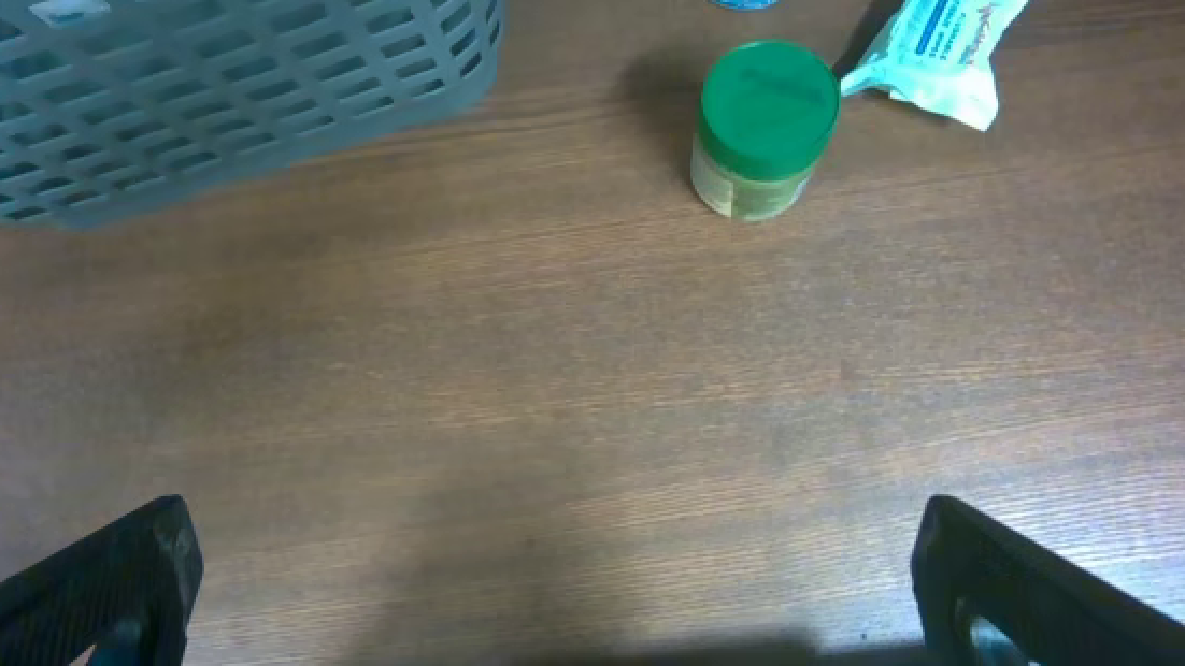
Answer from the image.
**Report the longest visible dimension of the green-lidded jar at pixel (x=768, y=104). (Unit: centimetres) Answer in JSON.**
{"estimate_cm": 9.6}

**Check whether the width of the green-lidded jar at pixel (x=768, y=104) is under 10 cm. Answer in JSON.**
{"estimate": true}

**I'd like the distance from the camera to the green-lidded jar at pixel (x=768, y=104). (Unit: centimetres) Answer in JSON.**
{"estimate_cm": 33.7}

